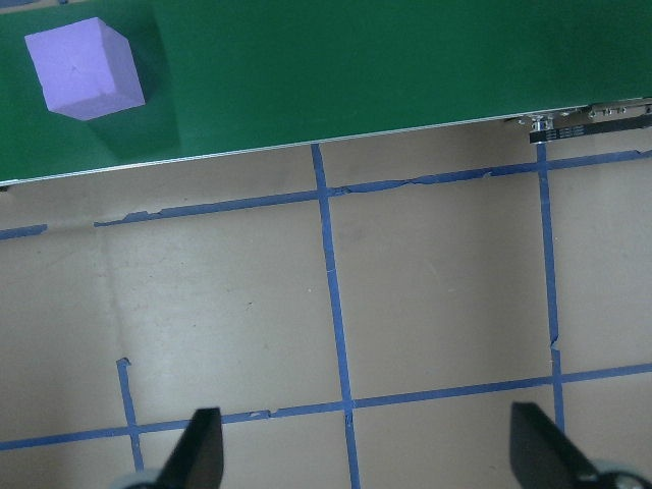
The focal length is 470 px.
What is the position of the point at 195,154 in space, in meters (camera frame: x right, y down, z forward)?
(-0.121, -0.080, 0.423)

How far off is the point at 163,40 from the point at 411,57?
22.0cm

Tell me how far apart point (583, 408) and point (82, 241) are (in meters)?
0.593

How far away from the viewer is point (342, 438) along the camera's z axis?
0.541m

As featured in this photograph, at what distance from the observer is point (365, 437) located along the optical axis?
541mm

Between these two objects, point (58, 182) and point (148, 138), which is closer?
point (148, 138)

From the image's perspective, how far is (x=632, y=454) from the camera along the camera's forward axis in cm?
54.5

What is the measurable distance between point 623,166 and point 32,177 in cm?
59.4

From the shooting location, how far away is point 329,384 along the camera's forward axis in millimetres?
534

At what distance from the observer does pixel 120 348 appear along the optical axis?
1.732ft

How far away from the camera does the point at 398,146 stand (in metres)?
0.506

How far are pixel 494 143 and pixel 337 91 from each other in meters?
0.192

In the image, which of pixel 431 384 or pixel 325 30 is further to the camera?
pixel 431 384

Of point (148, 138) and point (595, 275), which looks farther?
point (595, 275)

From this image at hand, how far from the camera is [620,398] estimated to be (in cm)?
53.8

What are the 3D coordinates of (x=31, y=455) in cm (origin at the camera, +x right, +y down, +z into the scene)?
(-34.5, 24.5, 54.1)

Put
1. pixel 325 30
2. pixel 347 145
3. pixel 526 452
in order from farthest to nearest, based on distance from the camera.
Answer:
pixel 347 145
pixel 325 30
pixel 526 452

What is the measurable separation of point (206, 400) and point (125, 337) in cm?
11.5

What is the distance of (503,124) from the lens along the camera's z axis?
1.656 feet

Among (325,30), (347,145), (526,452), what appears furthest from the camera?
(347,145)

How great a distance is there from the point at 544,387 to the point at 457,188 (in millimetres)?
248

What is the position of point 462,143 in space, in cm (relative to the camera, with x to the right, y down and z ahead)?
(14.2, -10.8, 50.6)

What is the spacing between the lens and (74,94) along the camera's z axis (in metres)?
0.379
